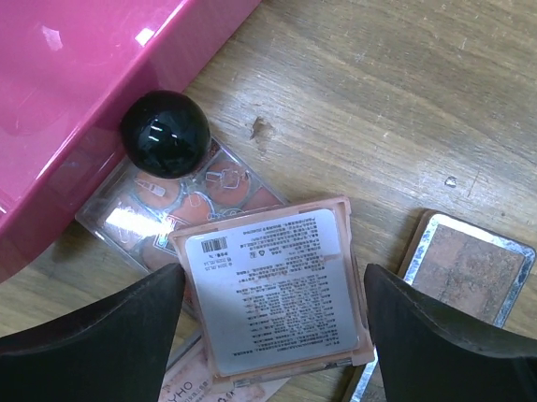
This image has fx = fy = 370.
Estimate how far from the lens the square peach plastic compact @ column 279, row 298 is.
Answer: 0.145 metres
